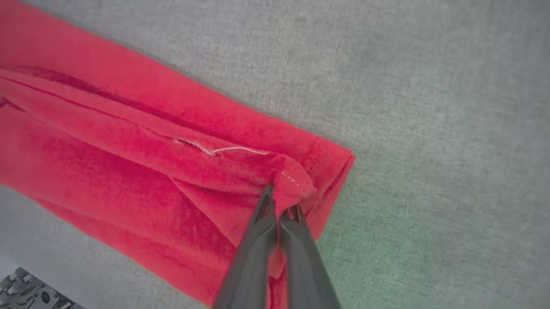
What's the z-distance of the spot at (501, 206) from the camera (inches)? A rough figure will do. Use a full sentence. The spot at (501, 206) is at a depth of 4 inches.
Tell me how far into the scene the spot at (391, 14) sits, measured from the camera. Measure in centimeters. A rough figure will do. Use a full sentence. The range from the camera to the spot at (391, 14) is 11 centimeters.
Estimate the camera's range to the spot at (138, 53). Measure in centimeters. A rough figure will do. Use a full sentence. The range from the camera to the spot at (138, 53) is 12 centimeters.
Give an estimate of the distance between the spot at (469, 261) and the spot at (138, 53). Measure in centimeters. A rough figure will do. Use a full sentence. Measured point to point, the spot at (469, 261) and the spot at (138, 53) are 21 centimeters apart.
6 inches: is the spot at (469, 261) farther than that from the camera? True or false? False.
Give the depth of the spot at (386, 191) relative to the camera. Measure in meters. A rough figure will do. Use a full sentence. The spot at (386, 191) appears at a camera distance of 0.11 meters.
